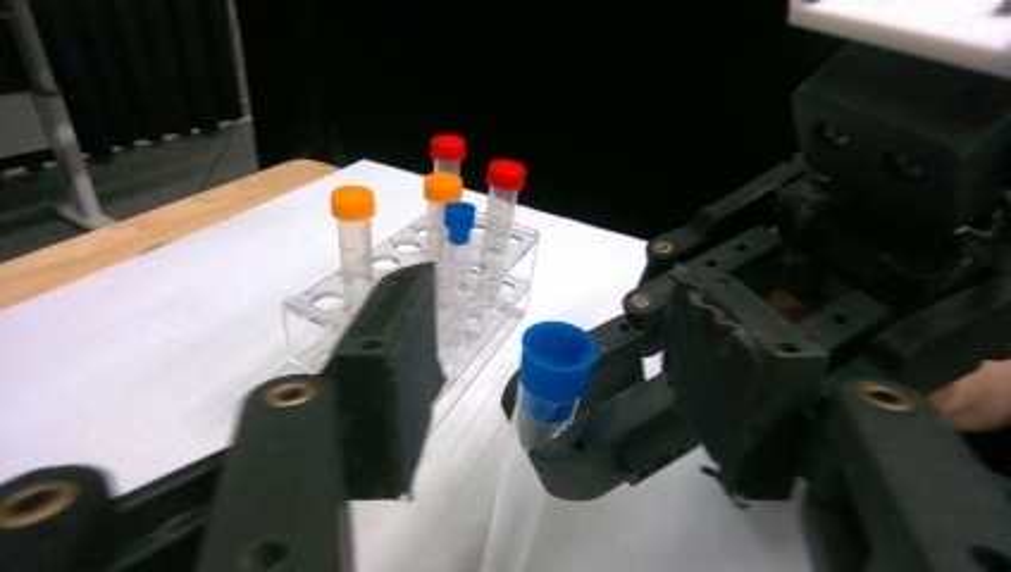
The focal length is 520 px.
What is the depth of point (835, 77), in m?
0.131
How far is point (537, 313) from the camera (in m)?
0.399
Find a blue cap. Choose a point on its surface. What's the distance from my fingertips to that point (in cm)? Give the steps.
Where the fingertips would meet: pixel (549, 321), depth: about 11.4 cm
Blue cap: pixel (559, 346), depth: about 11.7 cm
Ahead = object depth - fingertip depth = 11.7 - 11.4 = 0.3 cm
Right of the fingertips: about 0.3 cm
Down from the fingertips: about 0.6 cm
Total distance = sqrt(ahead^2 + right^2 + down^2) = sqrt(0.3^2 + 0.3^2 + 0.6^2) = 0.7 cm
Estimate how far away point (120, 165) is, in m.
1.951
